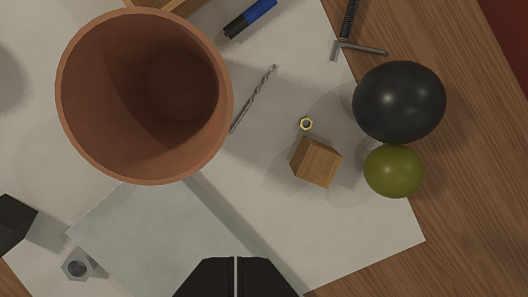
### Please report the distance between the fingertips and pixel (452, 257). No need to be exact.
The fingertips are 29 cm from pixel (452, 257).

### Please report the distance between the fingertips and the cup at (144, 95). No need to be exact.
The fingertips are 18 cm from the cup at (144, 95).

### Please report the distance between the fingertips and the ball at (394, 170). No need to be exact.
The fingertips are 18 cm from the ball at (394, 170).

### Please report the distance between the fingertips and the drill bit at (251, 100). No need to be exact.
The fingertips are 17 cm from the drill bit at (251, 100).

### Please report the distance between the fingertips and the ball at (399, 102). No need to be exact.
The fingertips are 16 cm from the ball at (399, 102).

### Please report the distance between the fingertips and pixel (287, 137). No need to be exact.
The fingertips are 18 cm from pixel (287, 137).

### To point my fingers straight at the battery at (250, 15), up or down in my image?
Up.

